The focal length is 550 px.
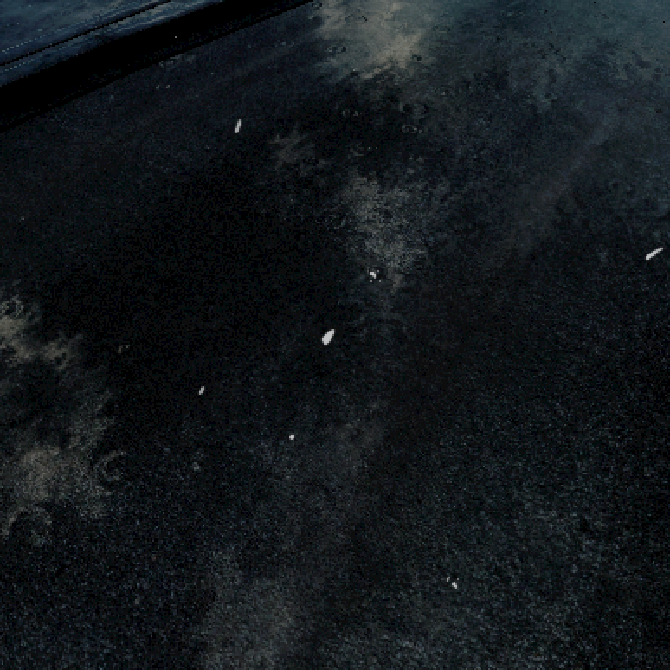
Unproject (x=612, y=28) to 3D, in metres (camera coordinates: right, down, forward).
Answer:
(3.52, -3.96, 7.25)

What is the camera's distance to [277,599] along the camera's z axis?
9.18 ft

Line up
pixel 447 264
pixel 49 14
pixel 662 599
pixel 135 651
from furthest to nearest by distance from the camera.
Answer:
1. pixel 49 14
2. pixel 447 264
3. pixel 662 599
4. pixel 135 651

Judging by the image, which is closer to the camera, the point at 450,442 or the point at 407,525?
the point at 407,525

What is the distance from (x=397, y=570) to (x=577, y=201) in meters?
3.45

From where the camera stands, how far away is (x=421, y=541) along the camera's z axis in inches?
119

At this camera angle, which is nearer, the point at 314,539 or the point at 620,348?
the point at 314,539

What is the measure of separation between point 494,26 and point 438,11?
0.85 meters

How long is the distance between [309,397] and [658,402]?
6.77 feet

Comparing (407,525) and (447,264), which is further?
(447,264)

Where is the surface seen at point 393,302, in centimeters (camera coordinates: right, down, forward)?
(40, -25, 403)

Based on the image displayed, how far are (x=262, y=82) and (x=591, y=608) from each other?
5571 millimetres

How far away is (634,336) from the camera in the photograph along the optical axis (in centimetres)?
398

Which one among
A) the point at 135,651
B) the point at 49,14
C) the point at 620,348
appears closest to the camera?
the point at 135,651

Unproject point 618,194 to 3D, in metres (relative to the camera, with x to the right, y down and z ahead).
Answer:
(2.37, -1.22, 4.97)

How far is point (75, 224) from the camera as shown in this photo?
4356mm

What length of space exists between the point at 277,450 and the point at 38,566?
53.2 inches

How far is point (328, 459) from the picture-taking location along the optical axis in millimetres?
3257

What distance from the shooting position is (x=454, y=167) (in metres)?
5.13

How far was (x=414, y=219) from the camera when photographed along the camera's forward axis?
4628mm

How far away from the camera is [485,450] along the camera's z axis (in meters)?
3.37

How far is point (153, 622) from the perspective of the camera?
8.79 ft

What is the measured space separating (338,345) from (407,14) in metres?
5.91
